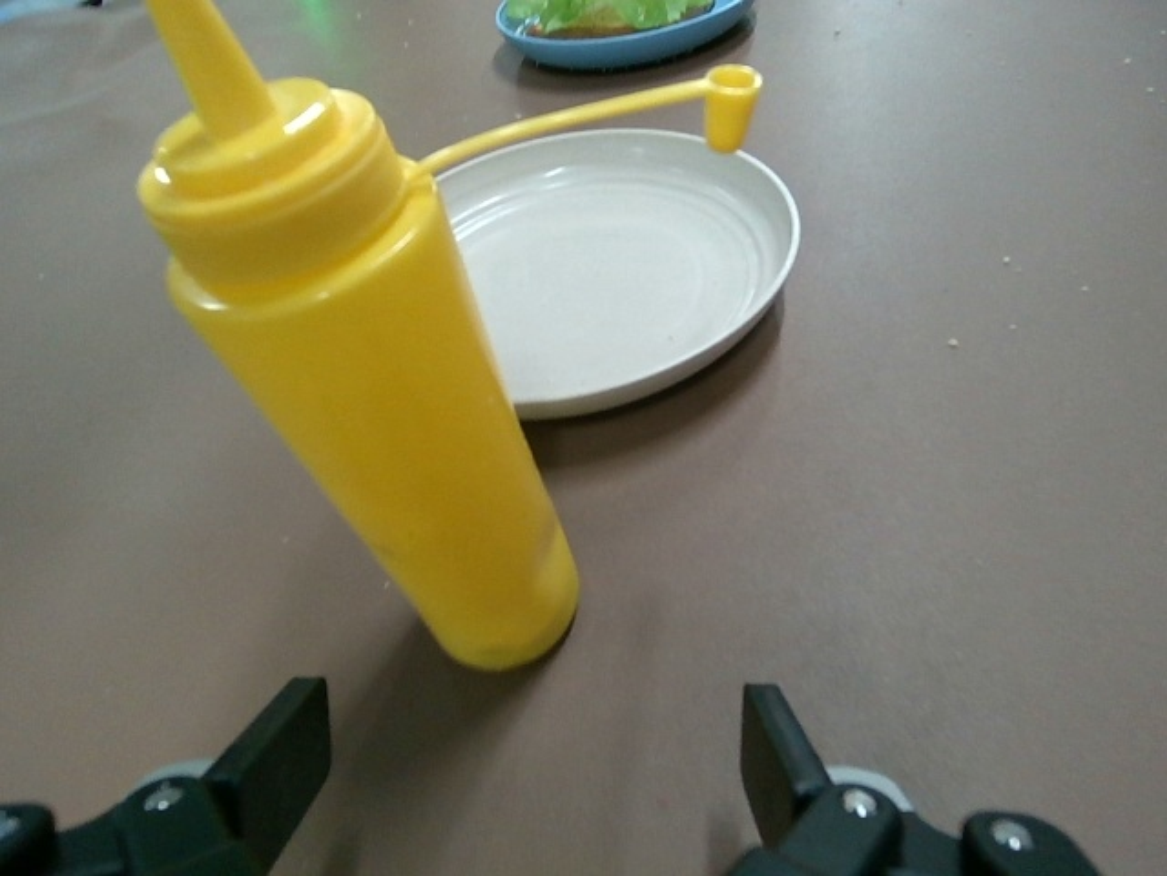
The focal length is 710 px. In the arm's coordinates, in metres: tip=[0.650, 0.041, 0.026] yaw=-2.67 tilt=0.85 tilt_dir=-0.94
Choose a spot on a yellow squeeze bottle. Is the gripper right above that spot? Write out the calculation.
Yellow squeeze bottle: at (318, 272)
Where the gripper would land: (567, 742)
Gap right in the picture ≈ -0.011 m
Gap up in the picture ≈ 0.025 m
Picture right, in the arm's axes = (cos(yaw), sin(yaw)) = (cos(-2.67), sin(-2.67)) = (-0.891, -0.454)
Picture up, in the arm's axes = (-sin(yaw), cos(yaw)) = (0.454, -0.891)
Move = gap right × picture right + gap up × picture up = -0.011 × (-0.891, -0.454) + 0.025 × (0.454, -0.891) = (0.021, -0.017) m
Goal = tip + move = (0.650, 0.041) + (0.021, -0.017) = (0.671, 0.024) m
Distance to move = √(0.021² + (-0.017)²) = 0.027 m
Lined up (within 0.02 m)? 0.027 ≥ 0.02, so no
